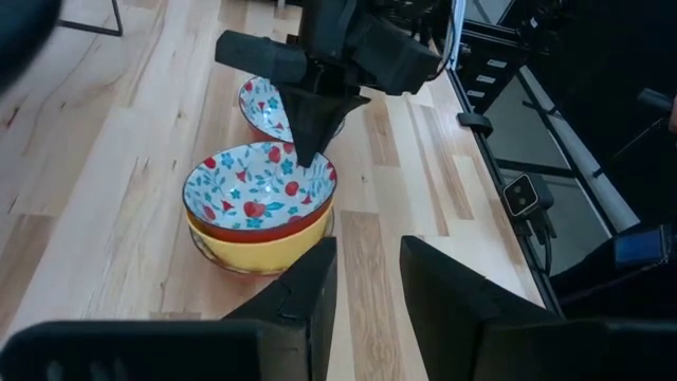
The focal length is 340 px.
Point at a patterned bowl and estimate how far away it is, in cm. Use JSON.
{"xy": [257, 197], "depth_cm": 31.2}
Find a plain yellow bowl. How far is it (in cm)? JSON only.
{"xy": [269, 257], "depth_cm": 24.3}
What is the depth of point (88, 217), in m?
0.31
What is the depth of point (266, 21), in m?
0.57
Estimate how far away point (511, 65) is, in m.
0.76
